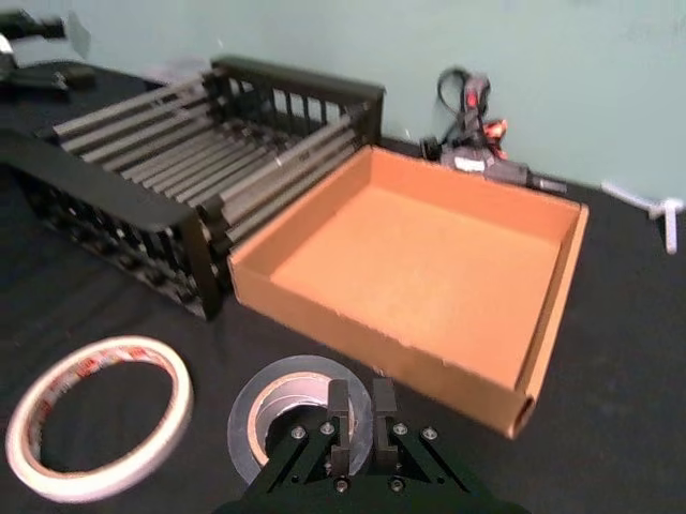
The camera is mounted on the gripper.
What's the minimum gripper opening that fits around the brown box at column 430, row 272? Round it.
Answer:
About 21 cm.
